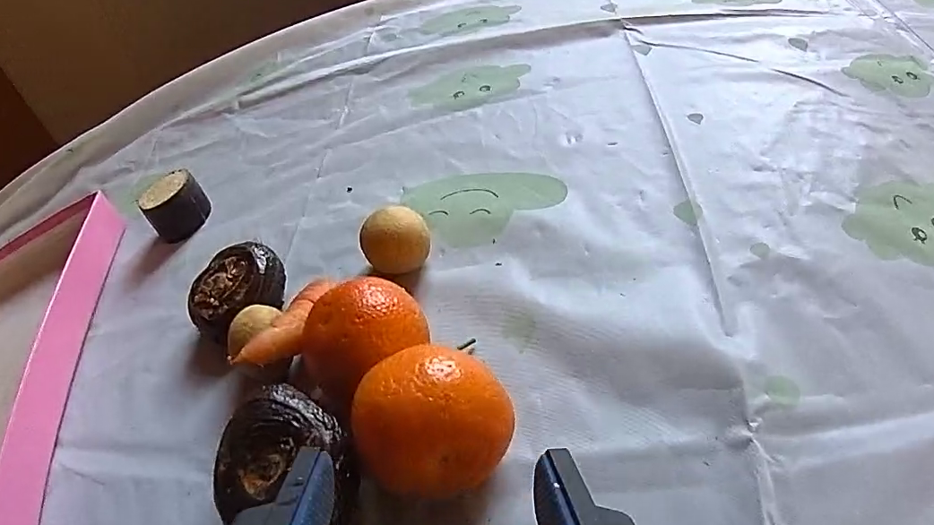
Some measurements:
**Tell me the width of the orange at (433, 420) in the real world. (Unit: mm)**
The orange at (433, 420): about 40 mm.

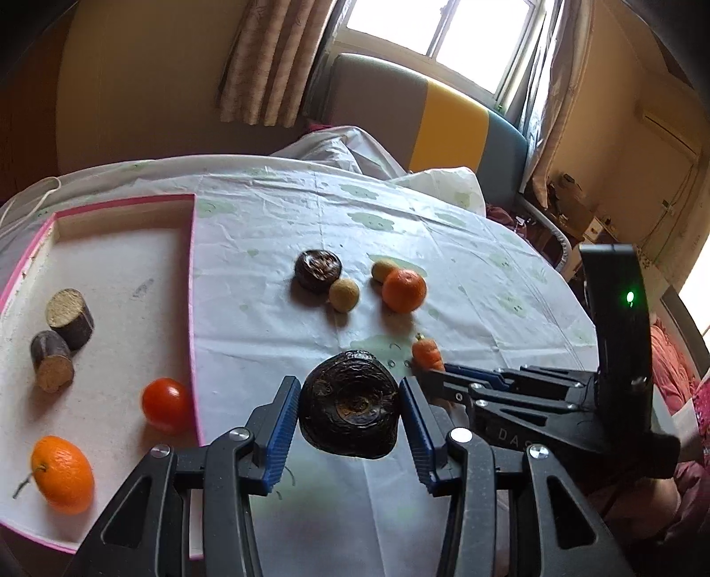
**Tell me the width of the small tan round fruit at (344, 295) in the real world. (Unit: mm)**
The small tan round fruit at (344, 295): about 24 mm.

